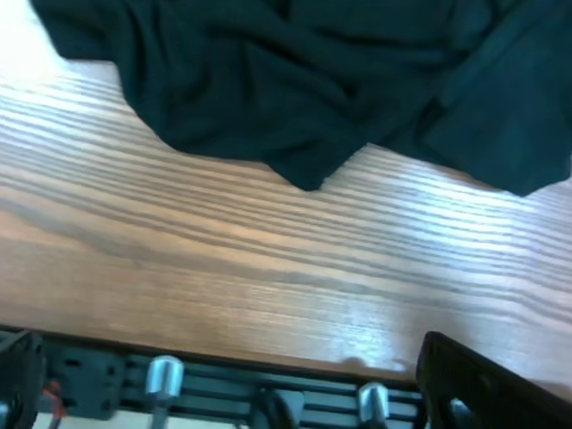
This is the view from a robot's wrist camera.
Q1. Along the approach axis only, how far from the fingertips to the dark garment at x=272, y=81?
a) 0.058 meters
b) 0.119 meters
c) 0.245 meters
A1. c) 0.245 meters

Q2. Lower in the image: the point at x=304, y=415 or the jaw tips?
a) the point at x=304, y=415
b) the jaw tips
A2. a) the point at x=304, y=415

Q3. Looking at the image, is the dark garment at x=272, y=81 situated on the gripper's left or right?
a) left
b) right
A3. b) right

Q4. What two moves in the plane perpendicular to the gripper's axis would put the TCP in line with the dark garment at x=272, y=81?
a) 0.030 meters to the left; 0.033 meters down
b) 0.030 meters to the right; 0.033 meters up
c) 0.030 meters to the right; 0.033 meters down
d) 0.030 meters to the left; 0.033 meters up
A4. b) 0.030 meters to the right; 0.033 meters up

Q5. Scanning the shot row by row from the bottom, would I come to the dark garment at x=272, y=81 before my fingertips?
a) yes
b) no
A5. b) no

